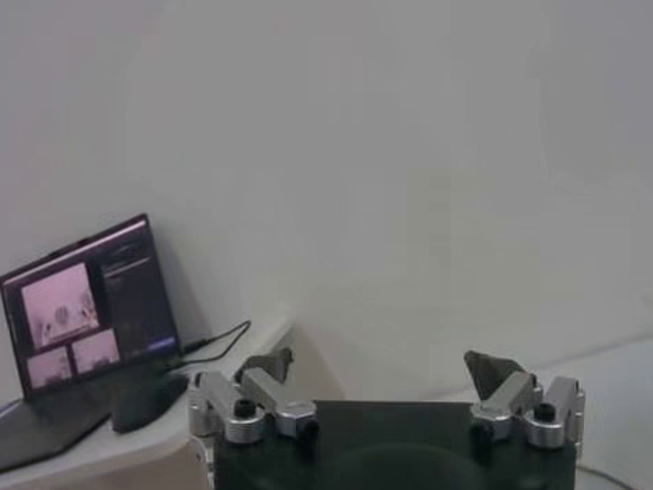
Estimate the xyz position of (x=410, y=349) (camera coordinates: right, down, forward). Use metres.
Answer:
(0.137, 0.169, 0.730)

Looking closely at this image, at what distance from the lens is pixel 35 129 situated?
2.792 feet

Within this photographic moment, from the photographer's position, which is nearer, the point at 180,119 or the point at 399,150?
the point at 399,150

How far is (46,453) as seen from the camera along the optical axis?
0.549m

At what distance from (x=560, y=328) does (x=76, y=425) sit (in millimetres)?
684

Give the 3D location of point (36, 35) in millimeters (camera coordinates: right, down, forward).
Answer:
(-492, -357, 815)

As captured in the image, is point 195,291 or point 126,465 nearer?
point 126,465

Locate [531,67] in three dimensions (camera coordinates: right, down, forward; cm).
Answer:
(28.5, -24.6, 60.6)

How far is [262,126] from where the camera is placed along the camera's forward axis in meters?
0.732

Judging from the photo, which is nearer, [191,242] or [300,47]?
[300,47]

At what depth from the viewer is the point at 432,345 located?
0.718 m

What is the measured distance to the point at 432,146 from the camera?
66.3 centimetres

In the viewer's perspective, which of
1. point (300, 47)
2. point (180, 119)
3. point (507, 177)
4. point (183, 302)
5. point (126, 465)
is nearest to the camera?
point (126, 465)

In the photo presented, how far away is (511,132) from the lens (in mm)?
629

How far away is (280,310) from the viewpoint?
781 mm

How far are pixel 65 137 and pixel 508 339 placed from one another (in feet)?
2.711

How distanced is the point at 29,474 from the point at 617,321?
0.782 m

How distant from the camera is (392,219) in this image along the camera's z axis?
700 millimetres

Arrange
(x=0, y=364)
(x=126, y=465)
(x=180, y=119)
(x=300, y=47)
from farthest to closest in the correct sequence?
(x=0, y=364)
(x=180, y=119)
(x=300, y=47)
(x=126, y=465)

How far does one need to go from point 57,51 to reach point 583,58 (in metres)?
0.838

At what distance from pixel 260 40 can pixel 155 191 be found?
309 mm

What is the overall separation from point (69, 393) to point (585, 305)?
850 mm

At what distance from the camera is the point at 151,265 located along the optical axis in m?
0.798
